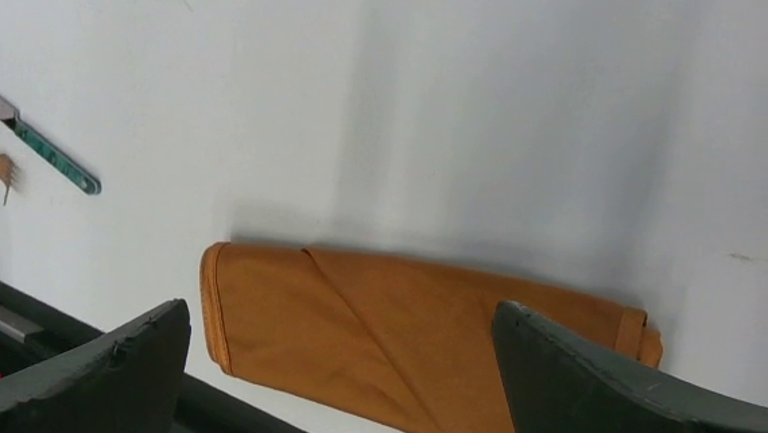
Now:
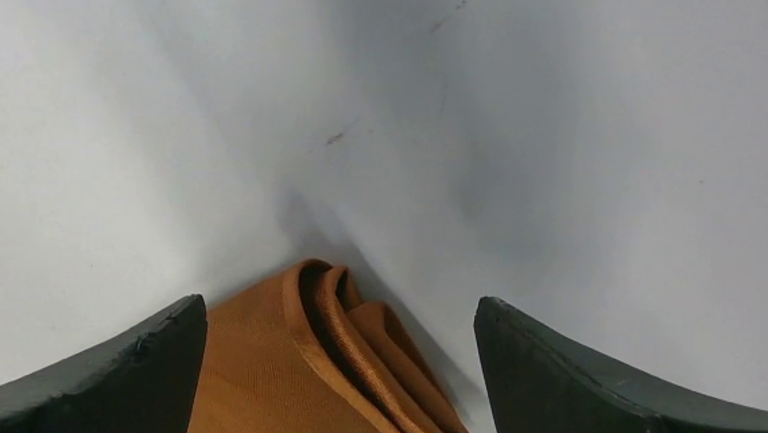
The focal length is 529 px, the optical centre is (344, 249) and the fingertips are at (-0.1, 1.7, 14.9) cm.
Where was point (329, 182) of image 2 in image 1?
[703, 275]
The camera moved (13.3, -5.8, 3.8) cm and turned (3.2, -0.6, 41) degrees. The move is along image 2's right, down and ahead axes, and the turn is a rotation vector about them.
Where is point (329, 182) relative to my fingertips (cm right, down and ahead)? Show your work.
Match in image 1: (703, 275)
Lens distortion: small
Without the rotation = (703, 275) rotated by (-3.2, 0.6, -41) degrees = (647, 59)
Disparity in x = 647 - 329 = 318 px
Pixels from centre = 647 - 344 = 303 px
Depth = (focal length * move right - pixels from centre * move ahead) / disparity = (529 * 13.3 - 303 * 3.8) / 318 = (7035.7 - 1151.4) / 318 = 5884.3 / 318 = 18.5 cm
Right of the camera = (x - centre x) * depth / focal length = (329 - 344) * 18.5 / 529 = -0.5 cm
Down from the camera = (y - centre y) * depth / focal length = (182 - 249) * 18.5 / 529 = -2.3 cm
From the fingertips = (right, down, depth) - fingertips = (-0.5, -2.3, 18.5) - (-0.1, 1.7, 14.9) = (-0.4, -4.0, 3.6) cm
Between the fingers? no
